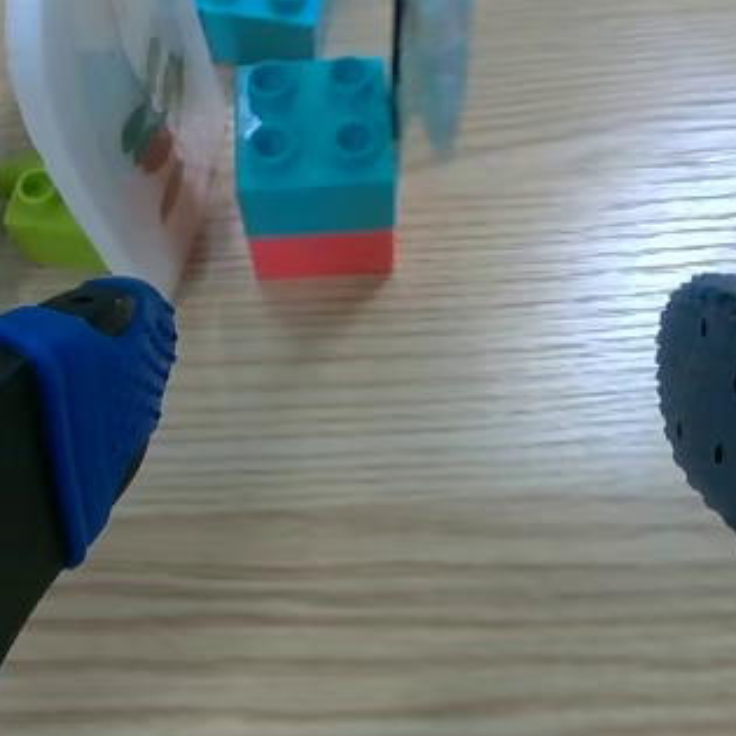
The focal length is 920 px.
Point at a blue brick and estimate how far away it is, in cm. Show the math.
Location: (314, 122)
Edges: (310, 61), (320, 232)
Apparent size = √((320 - 310)² + (232 - 61)²) = 171 px
Actual size ≈ 3.3 cm
Distance from the camera = focal length × actual size / apparent size = 920 × 3.3 / 171 = 17.8 cm
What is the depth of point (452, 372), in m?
0.20
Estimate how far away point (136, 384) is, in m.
0.12
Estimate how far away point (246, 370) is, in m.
0.20
